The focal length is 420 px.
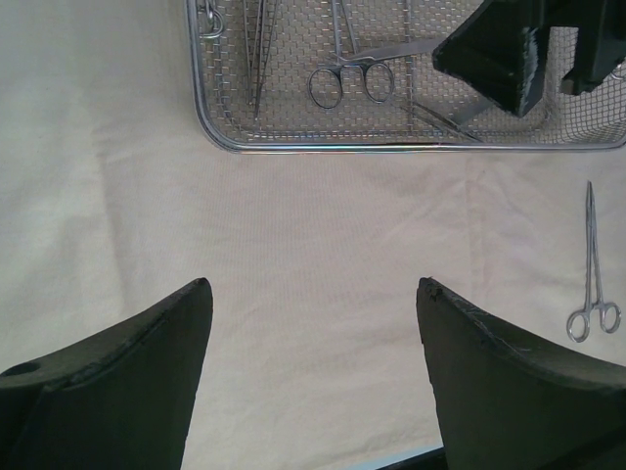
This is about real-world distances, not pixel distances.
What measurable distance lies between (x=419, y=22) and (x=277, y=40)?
123 mm

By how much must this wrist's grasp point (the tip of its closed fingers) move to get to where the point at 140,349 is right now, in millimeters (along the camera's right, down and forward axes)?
(-37, 6, -60)

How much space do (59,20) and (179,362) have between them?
0.840 ft

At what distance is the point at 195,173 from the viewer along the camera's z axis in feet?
0.966

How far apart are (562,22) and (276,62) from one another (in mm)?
185

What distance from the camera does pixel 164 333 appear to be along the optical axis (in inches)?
4.07

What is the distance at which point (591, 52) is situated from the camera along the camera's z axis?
0.192 metres

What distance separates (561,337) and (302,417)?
27.4cm

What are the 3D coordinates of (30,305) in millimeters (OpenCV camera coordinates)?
(-180, 44, 267)

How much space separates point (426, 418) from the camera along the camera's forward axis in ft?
1.218

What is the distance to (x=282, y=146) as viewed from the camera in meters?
0.313

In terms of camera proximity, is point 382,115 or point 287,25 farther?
point 382,115

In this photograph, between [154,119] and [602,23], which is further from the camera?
[154,119]

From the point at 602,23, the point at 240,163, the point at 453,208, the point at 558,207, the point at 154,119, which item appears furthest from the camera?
the point at 558,207

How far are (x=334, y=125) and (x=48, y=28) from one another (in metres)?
0.196

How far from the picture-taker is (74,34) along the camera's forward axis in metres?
0.266

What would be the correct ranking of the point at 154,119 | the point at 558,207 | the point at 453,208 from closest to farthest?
the point at 154,119 < the point at 453,208 < the point at 558,207

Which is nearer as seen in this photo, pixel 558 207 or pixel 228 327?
pixel 228 327

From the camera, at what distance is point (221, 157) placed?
0.300m

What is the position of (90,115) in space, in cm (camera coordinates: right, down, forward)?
(-14.4, -7.7, 27.2)

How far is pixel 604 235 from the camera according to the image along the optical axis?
0.426 m

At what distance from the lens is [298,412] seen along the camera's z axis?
0.332 metres

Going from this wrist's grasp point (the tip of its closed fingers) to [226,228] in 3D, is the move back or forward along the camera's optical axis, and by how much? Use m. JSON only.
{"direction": "forward", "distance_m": 0.155}

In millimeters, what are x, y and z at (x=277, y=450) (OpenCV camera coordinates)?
(-28, 169, 328)

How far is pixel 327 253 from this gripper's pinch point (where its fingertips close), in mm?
182

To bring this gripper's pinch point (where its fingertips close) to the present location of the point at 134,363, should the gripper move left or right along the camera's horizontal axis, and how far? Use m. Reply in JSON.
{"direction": "left", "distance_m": 0.037}

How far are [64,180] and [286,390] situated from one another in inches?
8.51
